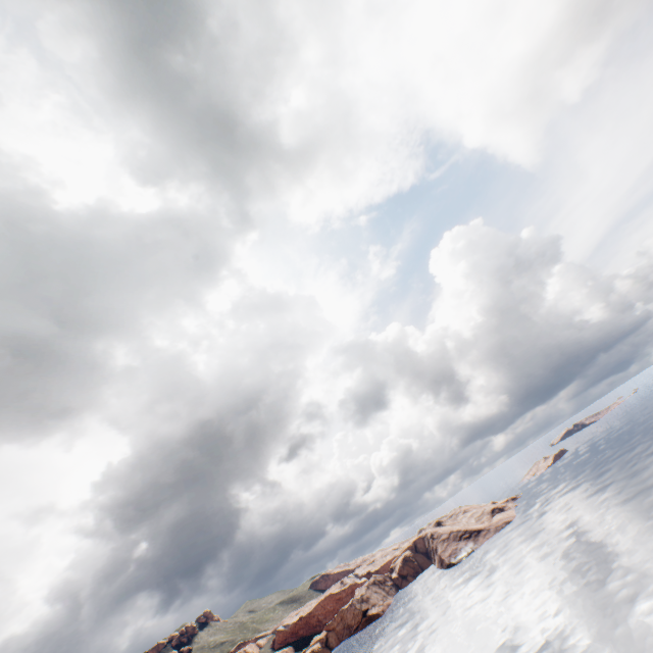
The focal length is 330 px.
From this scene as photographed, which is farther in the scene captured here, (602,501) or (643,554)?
(602,501)

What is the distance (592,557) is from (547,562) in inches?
459

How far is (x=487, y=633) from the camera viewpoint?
52.8m

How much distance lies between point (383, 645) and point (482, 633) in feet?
124

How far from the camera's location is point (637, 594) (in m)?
38.9

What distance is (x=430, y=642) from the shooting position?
63250mm

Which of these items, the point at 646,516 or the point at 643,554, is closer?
the point at 643,554

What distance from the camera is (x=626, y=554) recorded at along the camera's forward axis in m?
48.0

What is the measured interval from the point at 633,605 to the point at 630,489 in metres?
44.3

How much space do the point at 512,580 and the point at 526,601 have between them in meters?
13.4

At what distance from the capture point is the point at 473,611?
63281mm

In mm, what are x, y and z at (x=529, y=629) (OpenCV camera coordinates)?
(28786, 42998, 46406)

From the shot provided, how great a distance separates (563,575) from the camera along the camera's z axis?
5397cm

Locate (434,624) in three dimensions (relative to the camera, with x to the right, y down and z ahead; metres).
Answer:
(23.06, 63.93, 69.94)

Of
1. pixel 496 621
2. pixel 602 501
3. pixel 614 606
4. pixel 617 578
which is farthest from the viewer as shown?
pixel 602 501

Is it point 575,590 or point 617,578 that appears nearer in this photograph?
point 617,578

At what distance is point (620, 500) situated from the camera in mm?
67688

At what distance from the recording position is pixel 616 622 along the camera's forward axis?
3669cm

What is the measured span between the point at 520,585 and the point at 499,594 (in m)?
5.13

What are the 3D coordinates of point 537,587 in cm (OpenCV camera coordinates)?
(3628, 4489, 5622)

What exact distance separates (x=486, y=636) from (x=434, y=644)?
1470 centimetres

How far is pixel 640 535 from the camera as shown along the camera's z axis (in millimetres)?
50531

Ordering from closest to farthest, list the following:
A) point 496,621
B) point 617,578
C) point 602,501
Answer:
1. point 617,578
2. point 496,621
3. point 602,501
